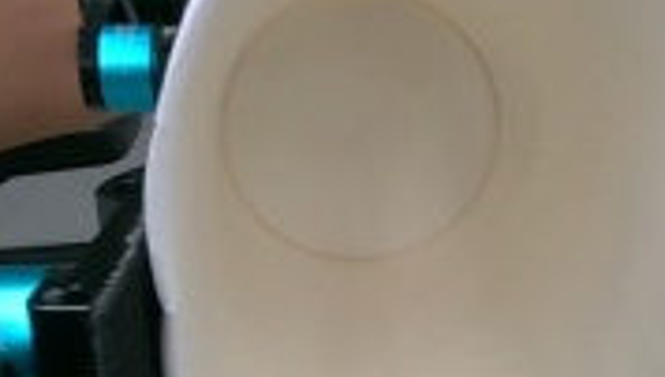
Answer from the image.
Input: Quick check: how far is the spot at (28, 158) from the spot at (405, 274) (metres)? Roughly is fine. Format: JSON
Output: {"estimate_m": 0.30}
Input: Does the gap between the lens and the spot at (405, 274) exceed 0.3 m? Format: JSON
Output: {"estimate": false}
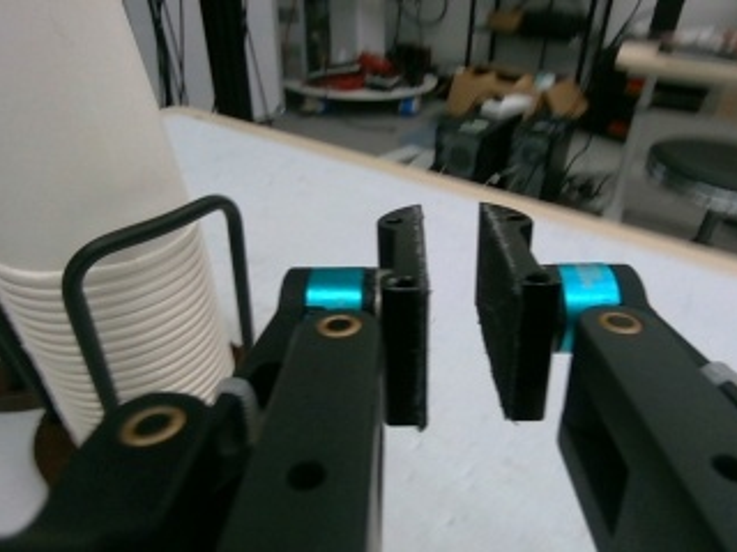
Input: Quick check: how far is the spot at (411, 353) from the spot at (316, 150) (metres)? Roughly is fine. Format: JSON
Output: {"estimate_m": 0.54}
Input: Does the gap between the lens and the spot at (530, 173) exceed 1 m? Format: JSON
Output: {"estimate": true}
